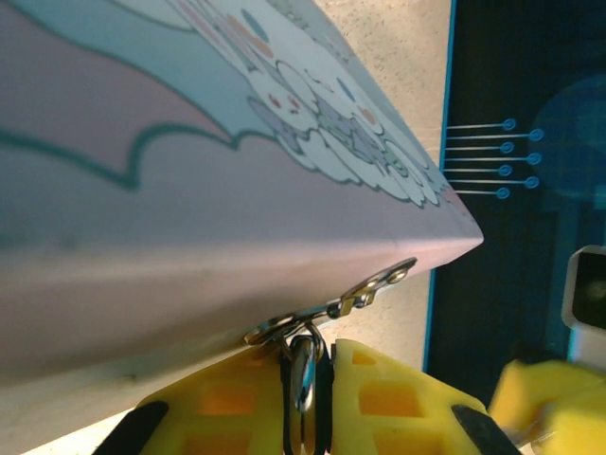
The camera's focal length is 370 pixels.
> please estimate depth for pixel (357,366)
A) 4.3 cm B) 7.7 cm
B
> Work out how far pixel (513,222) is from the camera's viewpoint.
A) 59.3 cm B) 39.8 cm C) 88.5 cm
A
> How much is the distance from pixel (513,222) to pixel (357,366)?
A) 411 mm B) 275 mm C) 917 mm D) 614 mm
D
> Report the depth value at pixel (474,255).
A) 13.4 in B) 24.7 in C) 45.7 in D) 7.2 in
B
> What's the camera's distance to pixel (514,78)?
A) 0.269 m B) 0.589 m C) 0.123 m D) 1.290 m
B
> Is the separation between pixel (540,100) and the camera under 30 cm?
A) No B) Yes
A
